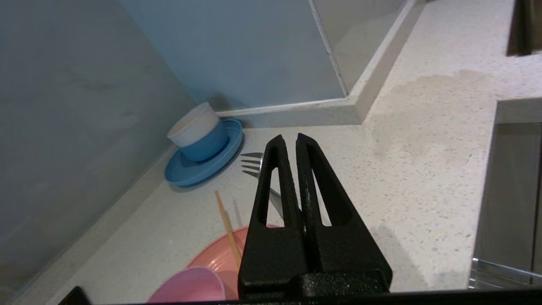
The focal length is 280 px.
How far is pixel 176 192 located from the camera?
1.937 ft

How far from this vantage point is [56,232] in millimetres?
553

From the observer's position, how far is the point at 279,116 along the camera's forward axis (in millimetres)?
557

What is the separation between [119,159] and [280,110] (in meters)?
0.39

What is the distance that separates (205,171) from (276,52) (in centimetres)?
25.8

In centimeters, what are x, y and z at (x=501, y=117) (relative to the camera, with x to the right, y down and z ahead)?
(31.0, -5.3, 35.9)

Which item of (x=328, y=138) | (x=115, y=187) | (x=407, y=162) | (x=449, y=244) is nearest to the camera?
(x=449, y=244)

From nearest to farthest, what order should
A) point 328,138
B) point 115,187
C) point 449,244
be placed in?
point 449,244 → point 328,138 → point 115,187

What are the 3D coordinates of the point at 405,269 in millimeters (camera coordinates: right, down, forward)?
(126, 104, 252)

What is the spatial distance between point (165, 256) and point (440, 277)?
377 mm

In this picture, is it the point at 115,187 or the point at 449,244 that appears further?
the point at 115,187

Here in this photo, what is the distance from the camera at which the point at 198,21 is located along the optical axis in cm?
51.1

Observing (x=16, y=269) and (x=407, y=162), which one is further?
(x=16, y=269)

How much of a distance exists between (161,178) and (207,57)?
312 millimetres

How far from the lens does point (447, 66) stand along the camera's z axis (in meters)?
0.46

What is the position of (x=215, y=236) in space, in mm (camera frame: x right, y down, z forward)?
(-81, 120, 415)

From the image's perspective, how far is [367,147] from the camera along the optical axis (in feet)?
1.32

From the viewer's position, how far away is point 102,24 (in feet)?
1.93

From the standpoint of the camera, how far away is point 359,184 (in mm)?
356

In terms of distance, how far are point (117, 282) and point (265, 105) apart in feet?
1.37

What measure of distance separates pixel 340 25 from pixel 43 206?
25.12 inches

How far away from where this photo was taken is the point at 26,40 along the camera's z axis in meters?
0.50

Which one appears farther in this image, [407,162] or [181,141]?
[181,141]
